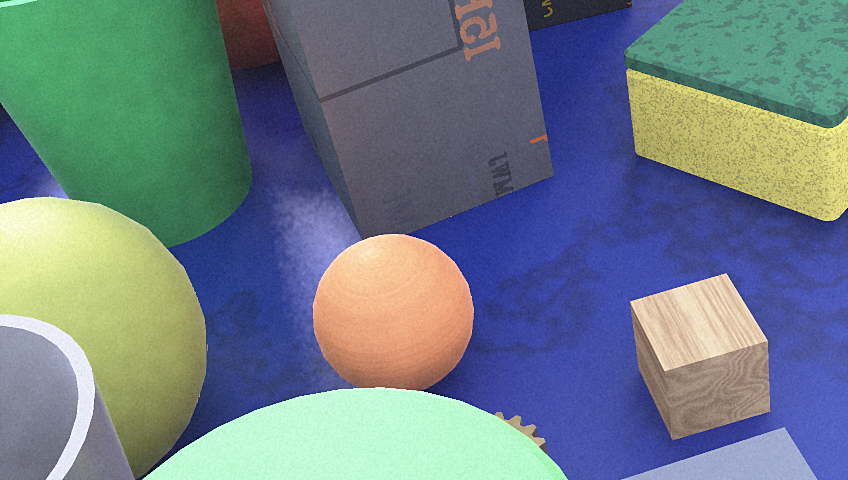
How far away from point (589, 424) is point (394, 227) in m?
0.10

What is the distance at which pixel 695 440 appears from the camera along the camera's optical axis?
295 mm

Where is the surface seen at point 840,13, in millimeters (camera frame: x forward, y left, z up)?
(349, -121, 66)

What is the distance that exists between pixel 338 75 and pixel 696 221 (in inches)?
4.47

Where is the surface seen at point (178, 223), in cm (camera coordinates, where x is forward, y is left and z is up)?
(39.2, 8.0, 0.5)

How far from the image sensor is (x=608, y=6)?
450 mm

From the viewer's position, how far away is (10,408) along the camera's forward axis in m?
0.25

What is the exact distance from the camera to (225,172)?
395 millimetres

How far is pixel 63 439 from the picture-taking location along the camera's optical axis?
248mm

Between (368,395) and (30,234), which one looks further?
(30,234)

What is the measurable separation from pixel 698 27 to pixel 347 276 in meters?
0.14

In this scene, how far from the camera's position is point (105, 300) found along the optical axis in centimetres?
28.2

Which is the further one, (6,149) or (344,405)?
(6,149)

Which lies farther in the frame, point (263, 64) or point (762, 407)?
point (263, 64)

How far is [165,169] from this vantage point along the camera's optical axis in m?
0.38

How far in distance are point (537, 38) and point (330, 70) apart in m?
0.14

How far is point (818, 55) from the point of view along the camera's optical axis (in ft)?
1.10
